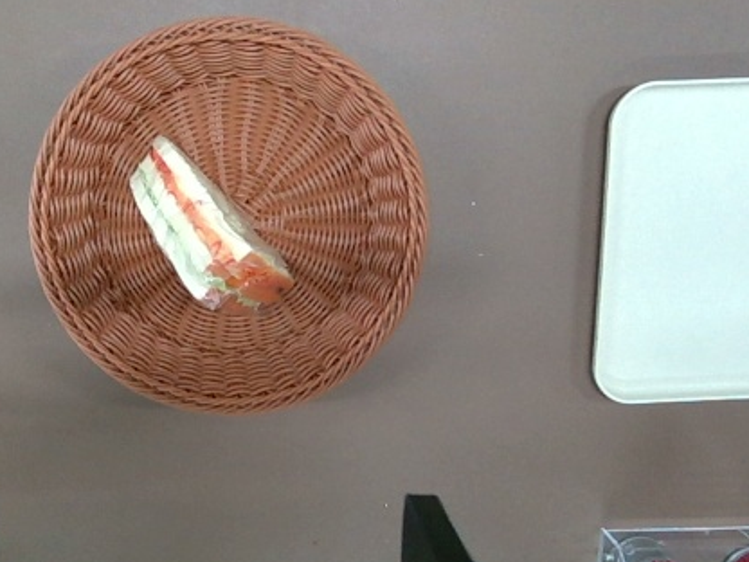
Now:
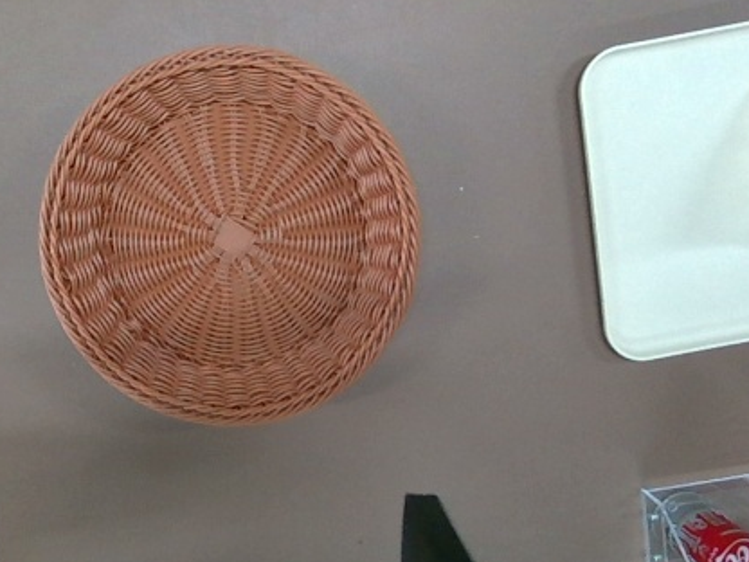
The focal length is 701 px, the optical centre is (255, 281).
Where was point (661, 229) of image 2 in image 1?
[667, 275]
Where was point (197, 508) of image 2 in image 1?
[156, 488]
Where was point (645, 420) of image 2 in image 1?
[617, 462]
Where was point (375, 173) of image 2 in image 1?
[389, 176]
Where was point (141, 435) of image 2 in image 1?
[109, 407]
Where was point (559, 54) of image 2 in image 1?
[595, 81]
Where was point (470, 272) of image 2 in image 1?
[469, 290]
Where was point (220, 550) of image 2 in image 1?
[173, 532]
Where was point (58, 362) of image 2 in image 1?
[33, 322]
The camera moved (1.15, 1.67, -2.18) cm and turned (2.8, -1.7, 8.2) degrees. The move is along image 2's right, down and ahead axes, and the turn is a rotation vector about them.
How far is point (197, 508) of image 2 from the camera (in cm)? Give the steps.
Match in image 1: (156, 488)
Lens distortion: small
Corrected for the turn = (156, 488) rotated by (-2.8, 1.7, -8.2) degrees = (209, 536)
Shift in y = 536 − 508 = 28 px
Pixels from centre = 536 − 281 = 255 px
Depth = (focal length × move down − pixels from centre × move ahead) ÷ shift = (701 × 1.67 − 255 × (-2.18)) ÷ 28 = (1170.67 − (-555.9)) ÷ 28 = 1726.57 ÷ 28 = 61.7 cm
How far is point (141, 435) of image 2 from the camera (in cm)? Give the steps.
Match in image 1: (109, 407)
Lens distortion: small
Corrected for the turn = (109, 407) rotated by (-2.8, 1.7, -8.2) degrees = (151, 460)
Shift in y = 460 − 435 = 25 px
Pixels from centre = 460 − 281 = 179 px
Depth = (focal length × move down − pixels from centre × move ahead) ÷ shift = (701 × 1.67 − 179 × (-2.18)) ÷ 25 = (1170.67 − (-390.22)) ÷ 25 = 1560.89 ÷ 25 = 62.4 cm
